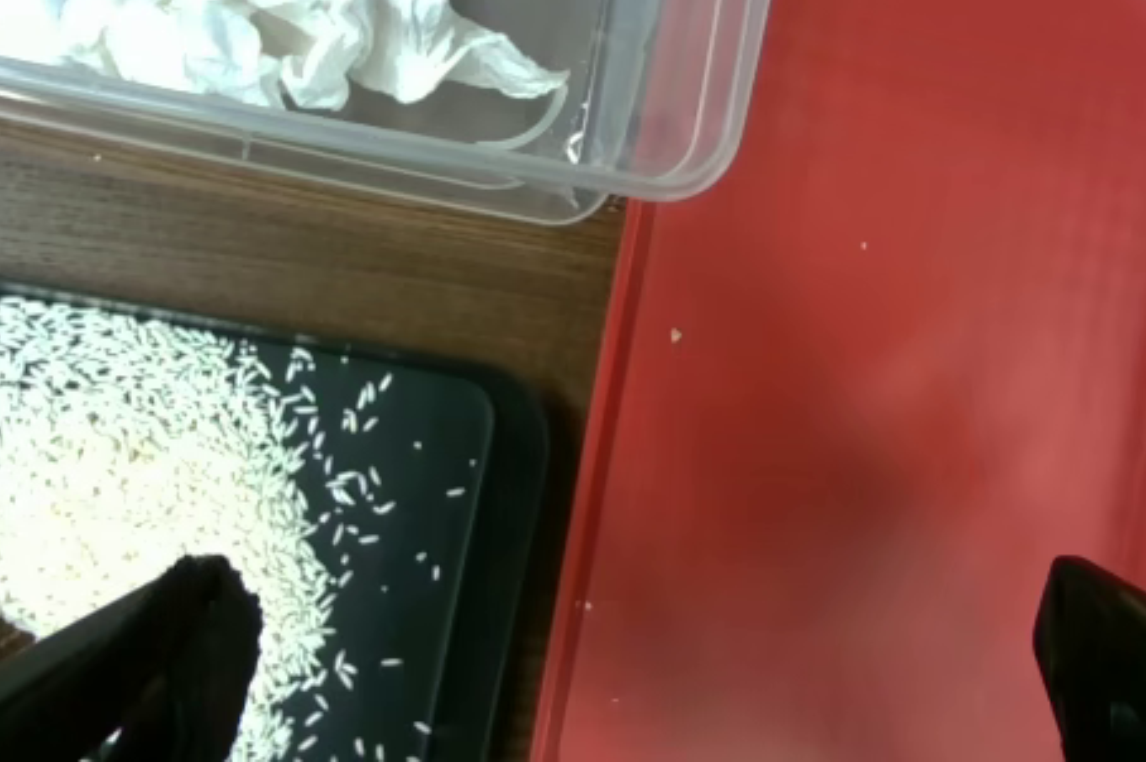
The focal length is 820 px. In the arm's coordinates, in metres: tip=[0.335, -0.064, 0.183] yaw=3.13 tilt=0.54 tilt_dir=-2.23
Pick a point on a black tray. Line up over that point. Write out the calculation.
Black tray: pixel (458, 410)
Going straight down, the gripper lands at: (453, 392)
Gap right in the picture ≈ 0.001 m
Gap up in the picture ≈ -0.006 m
Picture right, in the arm's axes = (cos(yaw), sin(yaw)) = (cos(3.13), sin(3.13)) = (-1.000, 0.012)
Picture up, in the arm's axes = (-sin(yaw), cos(yaw)) = (-0.012, -1.000)
Move = gap right · picture right + gap up · picture up = 0.001 · (-1.000, 0.012) + (-0.006) · (-0.012, -1.000) = (-0.001, 0.006) m
New position = tip + move = (0.335, -0.064) + (-0.001, 0.006) = (0.334, -0.058) m
Length of the move = √((-0.001)² + 0.006²) = 0.006 m
Lined up before the move (within 0.02 m)? 0.006 < 0.02, so yes
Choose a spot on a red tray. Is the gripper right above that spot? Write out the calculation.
Red tray: pixel (902, 384)
Going straight down, the gripper lands at: (453, 392)
Gap right in the picture ≈ 0.182 m
Gap up in the picture ≈ -0.005 m
Picture right, in the arm's axes = (cos(yaw), sin(yaw)) = (cos(3.13), sin(3.13)) = (-1.000, 0.012)
Picture up, in the arm's axes = (-sin(yaw), cos(yaw)) = (-0.012, -1.000)
Move = gap right · picture right + gap up · picture up = 0.182 · (-1.000, 0.012) + (-0.005) · (-0.012, -1.000) = (-0.182, 0.007) m
New position = tip + move = (0.335, -0.064) + (-0.182, 0.007) = (0.153, -0.057) m
Length of the move = √((-0.182)² + 0.007²) = 0.182 m
Lined up (within 0.02 m)? 0.182 ≥ 0.02, so no
